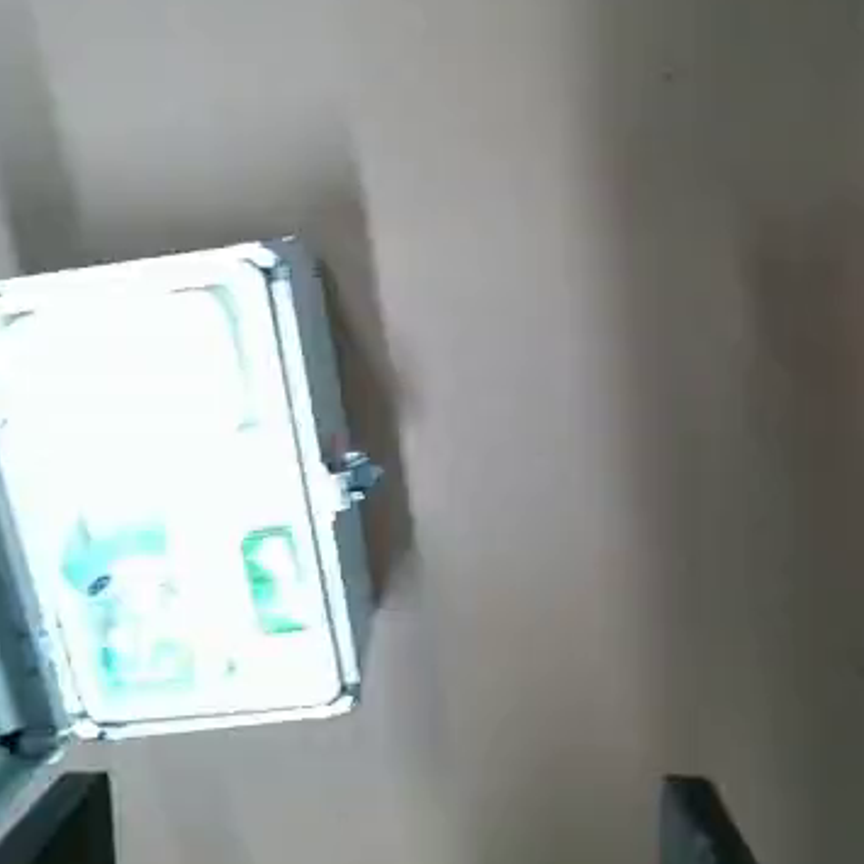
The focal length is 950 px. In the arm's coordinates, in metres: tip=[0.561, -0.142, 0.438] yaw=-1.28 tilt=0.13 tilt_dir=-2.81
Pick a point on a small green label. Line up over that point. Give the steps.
Small green label: at (276, 580)
Where the gripper would land: (436, 382)
Offset right in the picture ≈ -0.087 m
Offset up in the picture ≈ -0.094 m
Picture right, in the arm's axes = (cos(yaw), sin(yaw)) = (cos(-1.28), sin(-1.28)) = (0.287, -0.958)
Picture up, in the arm's axes = (-sin(yaw), cos(yaw)) = (0.958, 0.287)
Move = offset right × picture right + offset up × picture up = -0.087 × (0.287, -0.958) + (-0.094) × (0.958, 0.287) = (-0.115, 0.056) m
Target = tip + move = (0.561, -0.142) + (-0.115, 0.056) = (0.446, -0.086) m
Length of the move = √((-0.115)² + 0.056²) = 0.128 m
Lined up before moving (within 0.02 m)? 0.128 ≥ 0.02, so no
